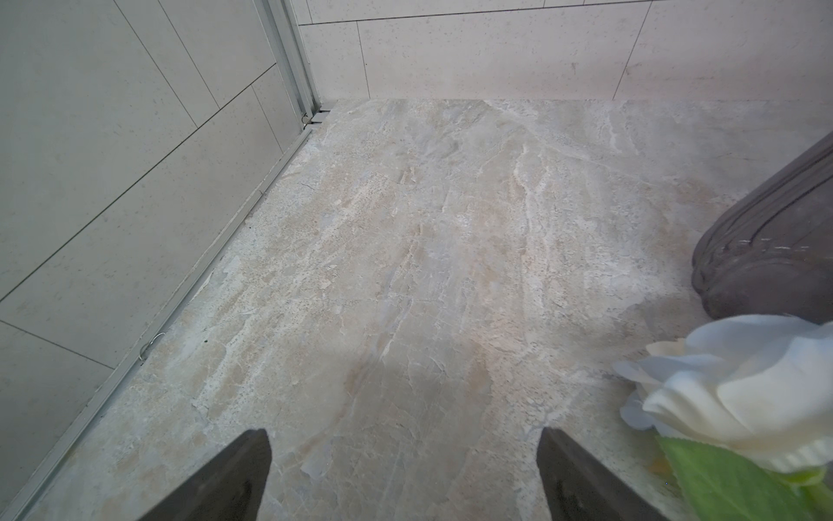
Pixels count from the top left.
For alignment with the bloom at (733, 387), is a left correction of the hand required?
No.
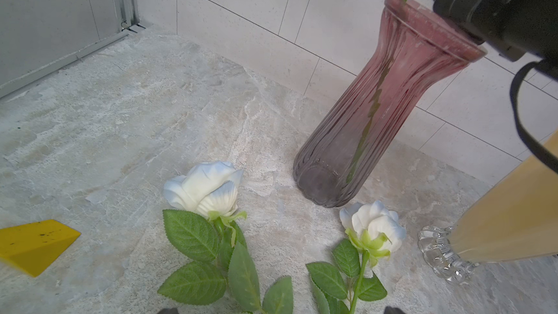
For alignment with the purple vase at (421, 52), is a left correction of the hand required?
No.
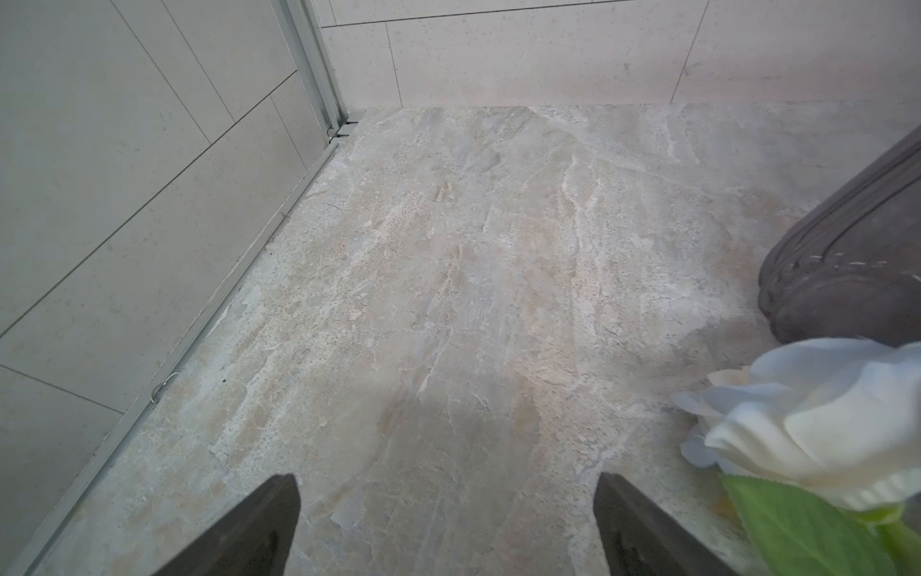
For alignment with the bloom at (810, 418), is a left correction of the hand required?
No.
